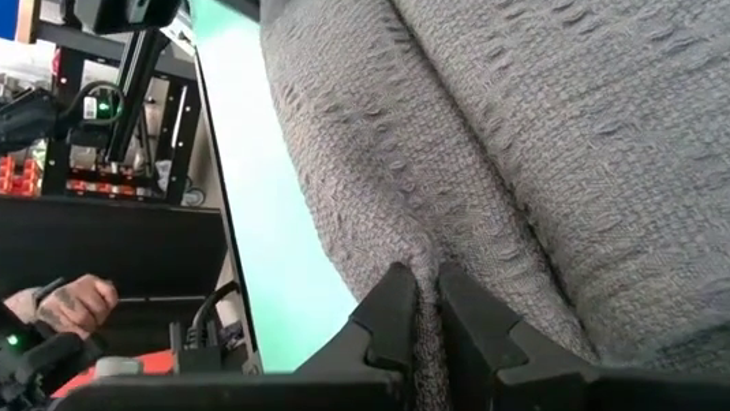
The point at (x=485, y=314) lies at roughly 7.6 centimeters from the camera.
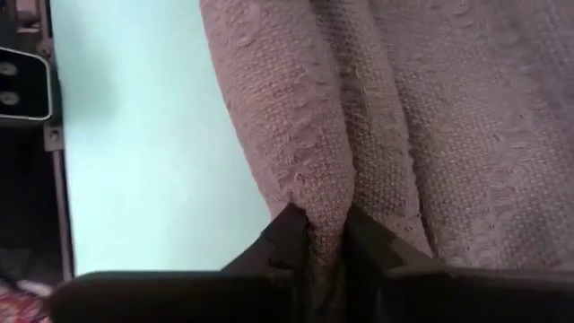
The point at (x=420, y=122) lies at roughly 11.4 centimeters from the camera.
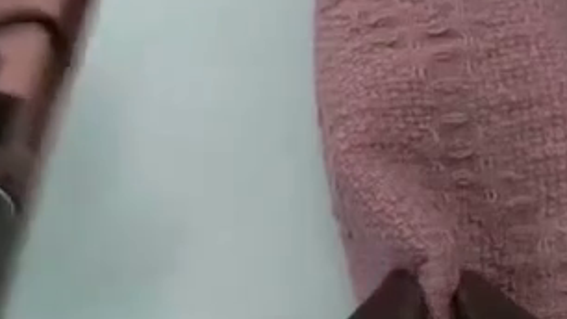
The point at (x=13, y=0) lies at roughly 22.2 centimeters from the camera.
